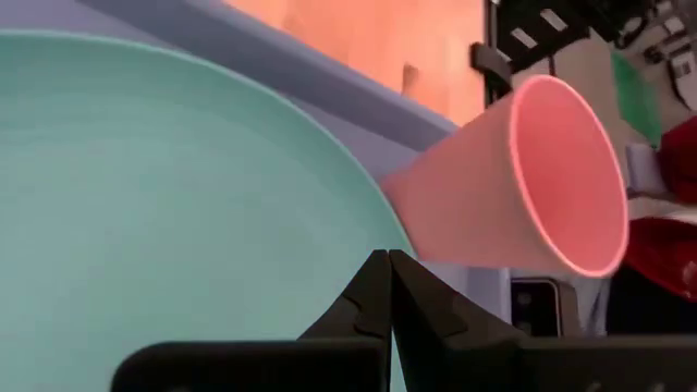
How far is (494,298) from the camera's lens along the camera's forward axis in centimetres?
22.9

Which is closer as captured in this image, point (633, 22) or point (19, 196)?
point (19, 196)

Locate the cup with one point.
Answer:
(523, 179)

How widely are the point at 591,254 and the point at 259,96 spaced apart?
0.156 meters

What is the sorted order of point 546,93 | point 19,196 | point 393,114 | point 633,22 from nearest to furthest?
point 19,196 < point 546,93 < point 393,114 < point 633,22

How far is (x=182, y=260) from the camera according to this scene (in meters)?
0.148

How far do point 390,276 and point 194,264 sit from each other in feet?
0.329

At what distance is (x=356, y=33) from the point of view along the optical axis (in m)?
0.246

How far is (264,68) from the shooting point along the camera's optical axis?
0.622ft

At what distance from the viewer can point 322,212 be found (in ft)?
0.593

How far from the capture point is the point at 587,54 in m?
2.872

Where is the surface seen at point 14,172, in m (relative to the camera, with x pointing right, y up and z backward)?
(-0.120, 0.010, -0.124)

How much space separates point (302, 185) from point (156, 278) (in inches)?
2.99

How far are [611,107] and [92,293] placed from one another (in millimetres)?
3540

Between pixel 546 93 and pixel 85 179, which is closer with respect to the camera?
pixel 85 179

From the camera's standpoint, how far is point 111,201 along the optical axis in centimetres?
13.9

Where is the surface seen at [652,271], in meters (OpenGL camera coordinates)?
(0.496, -0.118, -0.573)

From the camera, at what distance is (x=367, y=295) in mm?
75
